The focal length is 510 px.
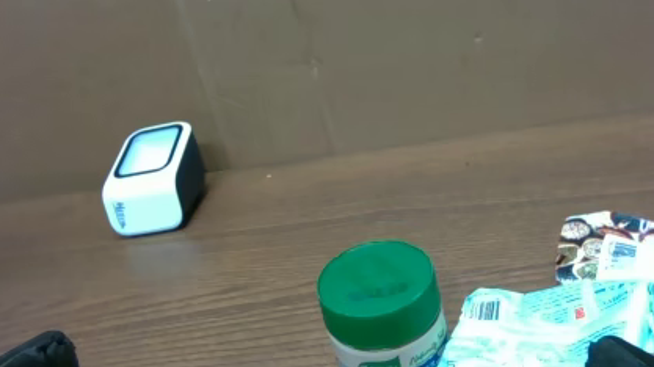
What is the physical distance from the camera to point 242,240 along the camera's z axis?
1.697ft

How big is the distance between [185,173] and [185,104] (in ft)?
0.427

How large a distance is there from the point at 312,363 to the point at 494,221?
20.1 centimetres

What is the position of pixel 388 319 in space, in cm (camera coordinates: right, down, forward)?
(3.1, 6.7, 25.2)

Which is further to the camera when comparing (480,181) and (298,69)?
(298,69)

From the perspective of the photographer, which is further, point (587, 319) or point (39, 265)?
point (39, 265)

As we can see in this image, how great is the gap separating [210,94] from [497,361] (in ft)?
1.695

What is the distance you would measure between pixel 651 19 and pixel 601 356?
54.6 centimetres

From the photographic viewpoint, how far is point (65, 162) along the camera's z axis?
774 millimetres

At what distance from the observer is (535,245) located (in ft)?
1.301

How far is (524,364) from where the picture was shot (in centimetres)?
23.5

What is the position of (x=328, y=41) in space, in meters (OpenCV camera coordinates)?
(0.003, -0.166, 0.593)

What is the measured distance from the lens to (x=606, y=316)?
0.225 metres

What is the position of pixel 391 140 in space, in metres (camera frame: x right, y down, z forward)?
(0.081, -0.054, 0.635)

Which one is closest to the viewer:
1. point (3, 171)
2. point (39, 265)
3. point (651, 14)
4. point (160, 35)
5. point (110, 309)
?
point (110, 309)

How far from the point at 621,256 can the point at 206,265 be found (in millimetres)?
356

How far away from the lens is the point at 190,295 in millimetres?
454

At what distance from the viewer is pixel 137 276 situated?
0.505 metres

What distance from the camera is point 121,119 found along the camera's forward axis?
0.713 m

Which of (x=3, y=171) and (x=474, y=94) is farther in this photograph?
(x=3, y=171)

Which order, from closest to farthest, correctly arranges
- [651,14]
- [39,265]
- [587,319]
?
1. [587,319]
2. [651,14]
3. [39,265]

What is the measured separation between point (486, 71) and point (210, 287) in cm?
37.7

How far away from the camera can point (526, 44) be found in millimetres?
547
